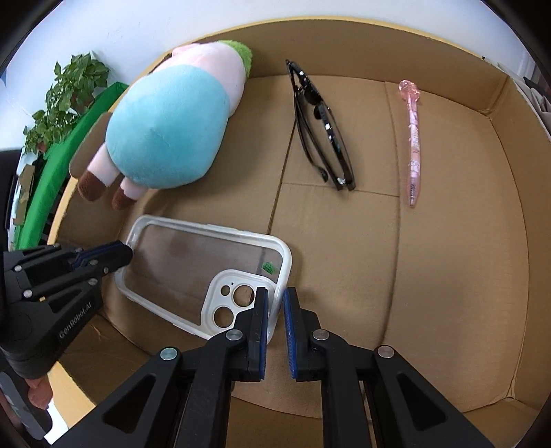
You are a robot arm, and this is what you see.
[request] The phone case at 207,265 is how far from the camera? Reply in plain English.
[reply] It's 153 millimeters away.
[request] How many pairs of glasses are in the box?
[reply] There is one pair of glasses.
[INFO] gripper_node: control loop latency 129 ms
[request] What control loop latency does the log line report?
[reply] 129 ms
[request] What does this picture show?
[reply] It shows a black gripper reaching for a white-edged phone case in a cardboard box that also holds a plush toy, glasses and a thin pink item.
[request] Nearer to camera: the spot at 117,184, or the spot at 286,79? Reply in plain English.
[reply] The spot at 117,184, I think.
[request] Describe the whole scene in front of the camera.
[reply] An open cardboard box holds a few scattered items: a plush toy, a pair of dark-framed glasses, a slim pink object and a clear phone case with a white edge. Black gripper fingers reach in from the left and bottom, close to the phone case. Some green leaves are visible outside the box at the upper left.
